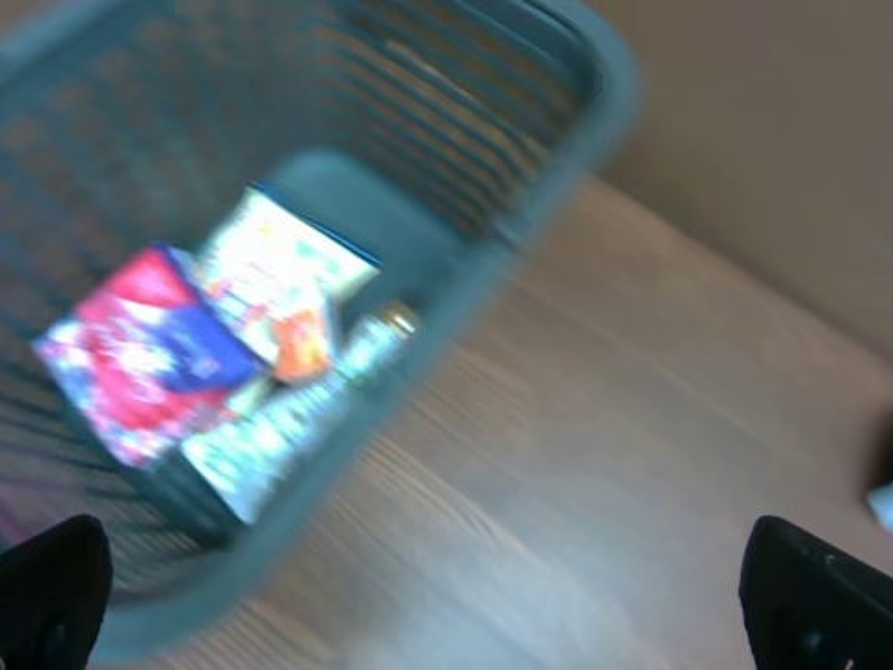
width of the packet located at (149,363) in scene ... 12 centimeters
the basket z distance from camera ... 51 centimeters
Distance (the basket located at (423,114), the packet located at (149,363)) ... 30 centimeters
